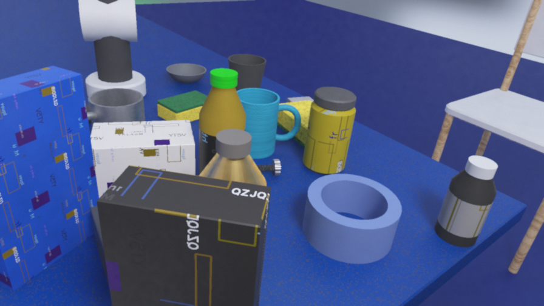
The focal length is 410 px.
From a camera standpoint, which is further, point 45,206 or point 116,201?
point 45,206

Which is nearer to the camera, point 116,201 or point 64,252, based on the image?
point 116,201

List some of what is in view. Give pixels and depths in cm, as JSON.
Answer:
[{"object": "sponge", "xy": [181, 106], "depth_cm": 69.0}, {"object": "box", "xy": [141, 148], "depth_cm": 46.8}, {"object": "bowl", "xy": [186, 71], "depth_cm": 90.8}, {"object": "cup", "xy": [248, 71], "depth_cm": 76.8}]

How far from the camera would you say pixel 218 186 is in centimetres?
24.1

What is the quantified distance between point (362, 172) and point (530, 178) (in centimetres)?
175.8

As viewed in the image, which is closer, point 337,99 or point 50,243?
point 50,243

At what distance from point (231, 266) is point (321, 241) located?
0.230 meters

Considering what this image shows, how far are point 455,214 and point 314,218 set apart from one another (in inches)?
6.49

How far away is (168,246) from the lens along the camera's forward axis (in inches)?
8.98

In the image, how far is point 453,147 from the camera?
86.22 inches

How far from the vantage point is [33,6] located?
4.570 feet

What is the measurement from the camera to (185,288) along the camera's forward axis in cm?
24.2

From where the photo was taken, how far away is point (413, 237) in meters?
0.487

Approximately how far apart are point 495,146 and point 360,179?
2.089m

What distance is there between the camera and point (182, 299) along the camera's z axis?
24.7cm

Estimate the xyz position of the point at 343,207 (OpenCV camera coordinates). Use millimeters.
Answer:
(91, 69, 515)

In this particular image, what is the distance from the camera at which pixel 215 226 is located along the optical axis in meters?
0.216

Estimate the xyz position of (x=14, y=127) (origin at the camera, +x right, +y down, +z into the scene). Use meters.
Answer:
(-0.205, -0.021, 0.324)
